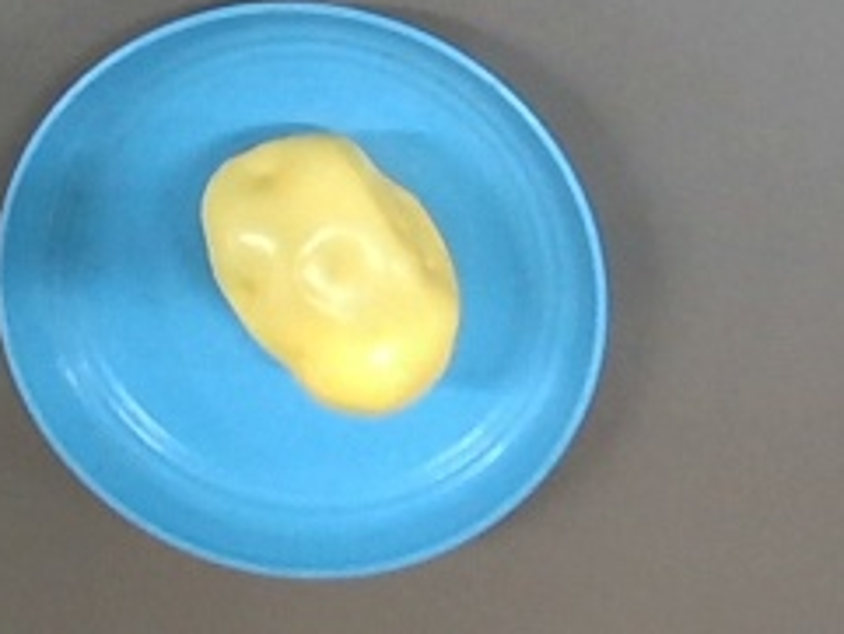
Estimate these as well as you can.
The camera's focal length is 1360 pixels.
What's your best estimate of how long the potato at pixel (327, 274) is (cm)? about 9.3cm
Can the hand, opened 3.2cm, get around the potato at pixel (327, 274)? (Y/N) N
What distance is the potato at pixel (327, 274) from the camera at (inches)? about 15.8in
